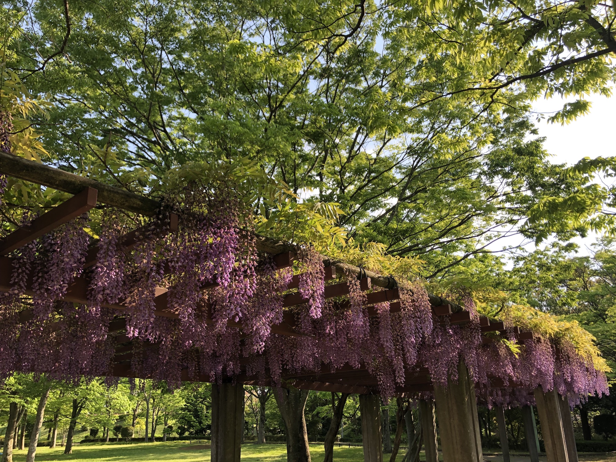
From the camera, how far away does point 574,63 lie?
3.85 m

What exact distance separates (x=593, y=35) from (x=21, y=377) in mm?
14512

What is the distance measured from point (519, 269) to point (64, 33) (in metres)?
10.4

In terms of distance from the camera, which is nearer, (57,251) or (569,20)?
(57,251)

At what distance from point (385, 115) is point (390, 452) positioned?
17.6 metres

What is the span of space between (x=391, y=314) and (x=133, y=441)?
31412mm

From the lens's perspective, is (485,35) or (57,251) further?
(485,35)

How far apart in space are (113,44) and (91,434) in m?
34.7

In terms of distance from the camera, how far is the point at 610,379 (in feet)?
55.4

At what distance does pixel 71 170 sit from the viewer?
6.53 meters

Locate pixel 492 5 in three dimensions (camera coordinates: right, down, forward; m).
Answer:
(1.38, -1.69, 3.31)

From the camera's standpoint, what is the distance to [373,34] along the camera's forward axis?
25.4 feet

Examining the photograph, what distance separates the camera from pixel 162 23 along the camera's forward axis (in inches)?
274

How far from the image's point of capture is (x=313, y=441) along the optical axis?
26375mm

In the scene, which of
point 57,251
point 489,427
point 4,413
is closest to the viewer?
point 57,251

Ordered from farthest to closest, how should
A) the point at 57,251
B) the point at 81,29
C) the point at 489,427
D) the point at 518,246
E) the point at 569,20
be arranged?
the point at 489,427
the point at 518,246
the point at 81,29
the point at 569,20
the point at 57,251

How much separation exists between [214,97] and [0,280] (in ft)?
17.3

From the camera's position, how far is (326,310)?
4.07 meters

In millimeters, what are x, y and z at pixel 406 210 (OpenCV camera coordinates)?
(2086, -422, 9352)

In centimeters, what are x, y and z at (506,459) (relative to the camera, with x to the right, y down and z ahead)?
(661, 760, 1477)

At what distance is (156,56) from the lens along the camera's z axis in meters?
7.07

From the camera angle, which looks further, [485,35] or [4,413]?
[4,413]

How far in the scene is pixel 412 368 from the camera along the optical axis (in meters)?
6.89
